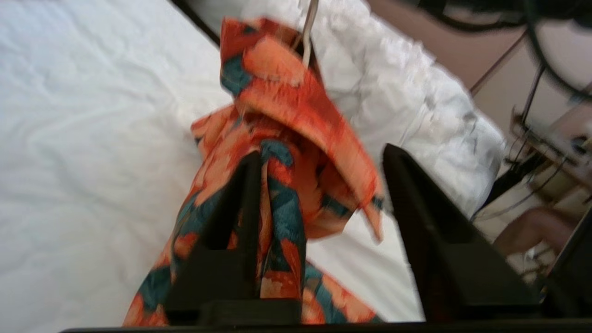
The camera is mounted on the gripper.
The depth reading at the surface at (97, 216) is fifteen inches.
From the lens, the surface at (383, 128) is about forty-one inches away.
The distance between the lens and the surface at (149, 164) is eighteen inches.
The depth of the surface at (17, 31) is twenty-two inches.
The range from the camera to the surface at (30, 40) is twenty-one inches.
